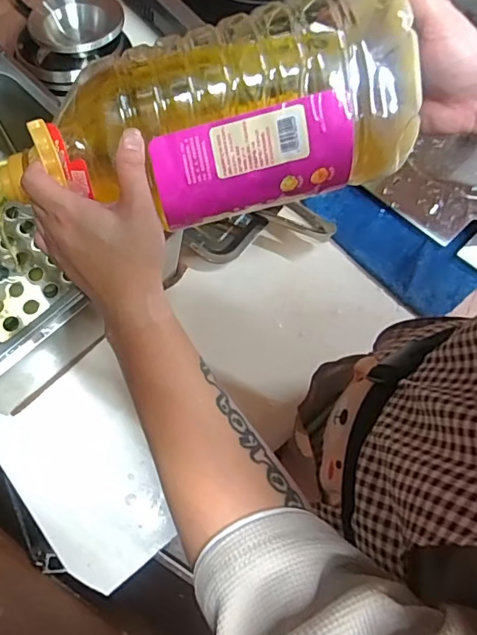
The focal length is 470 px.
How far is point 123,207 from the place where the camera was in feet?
1.056

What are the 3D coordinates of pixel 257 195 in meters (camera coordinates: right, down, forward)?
(0.007, -0.095, 0.380)

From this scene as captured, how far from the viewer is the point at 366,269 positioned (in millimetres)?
689

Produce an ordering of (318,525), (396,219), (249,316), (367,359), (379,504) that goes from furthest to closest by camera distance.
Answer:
(396,219) → (249,316) → (367,359) → (379,504) → (318,525)

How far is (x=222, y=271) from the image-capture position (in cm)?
65.0

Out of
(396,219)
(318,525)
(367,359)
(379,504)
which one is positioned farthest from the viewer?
(396,219)

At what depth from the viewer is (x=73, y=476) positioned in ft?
1.750

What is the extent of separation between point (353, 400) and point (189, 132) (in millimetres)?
280

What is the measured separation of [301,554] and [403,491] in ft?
0.267

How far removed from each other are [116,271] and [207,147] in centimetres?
11.3

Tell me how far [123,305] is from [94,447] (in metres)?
0.296

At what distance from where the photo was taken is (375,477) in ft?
1.256

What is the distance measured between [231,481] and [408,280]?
46.4cm

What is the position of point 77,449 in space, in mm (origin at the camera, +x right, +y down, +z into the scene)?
(-200, 158, 543)

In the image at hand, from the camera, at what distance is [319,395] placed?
21.06 inches

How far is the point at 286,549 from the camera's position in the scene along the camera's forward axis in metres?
0.290

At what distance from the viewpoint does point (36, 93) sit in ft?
1.648

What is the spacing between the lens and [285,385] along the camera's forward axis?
62.2 cm

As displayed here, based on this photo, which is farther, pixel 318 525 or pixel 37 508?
pixel 37 508

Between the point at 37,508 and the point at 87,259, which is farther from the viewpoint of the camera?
the point at 37,508

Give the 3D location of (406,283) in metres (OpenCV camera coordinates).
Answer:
(0.196, -0.047, 0.691)

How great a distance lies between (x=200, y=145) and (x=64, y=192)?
0.105 metres

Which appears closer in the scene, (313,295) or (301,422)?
(301,422)
